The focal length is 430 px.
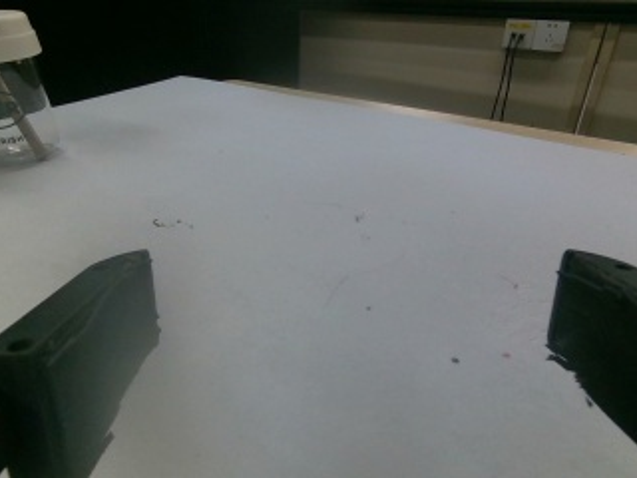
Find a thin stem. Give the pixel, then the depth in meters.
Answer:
[18, 114], 0.347 meters

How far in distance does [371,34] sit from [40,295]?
61.28 inches

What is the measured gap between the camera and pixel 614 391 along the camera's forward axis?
76 mm

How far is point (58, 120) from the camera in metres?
0.490

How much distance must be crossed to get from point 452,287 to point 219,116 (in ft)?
1.174

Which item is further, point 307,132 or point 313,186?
point 307,132

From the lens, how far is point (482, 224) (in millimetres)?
273

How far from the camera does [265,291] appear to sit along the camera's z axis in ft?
0.723

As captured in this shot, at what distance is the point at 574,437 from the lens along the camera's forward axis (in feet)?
0.490

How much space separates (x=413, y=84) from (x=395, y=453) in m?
1.568

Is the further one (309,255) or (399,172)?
(399,172)

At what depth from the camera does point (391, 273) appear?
9.10 inches

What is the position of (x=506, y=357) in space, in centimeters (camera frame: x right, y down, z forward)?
(7.9, 4.9, 18.1)

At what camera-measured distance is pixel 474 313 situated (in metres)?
0.204

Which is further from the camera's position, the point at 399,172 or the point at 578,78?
the point at 578,78

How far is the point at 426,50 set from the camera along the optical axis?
146.7 cm

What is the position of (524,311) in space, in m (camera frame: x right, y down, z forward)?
(0.097, 0.034, 0.204)

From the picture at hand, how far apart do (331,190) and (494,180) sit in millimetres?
124
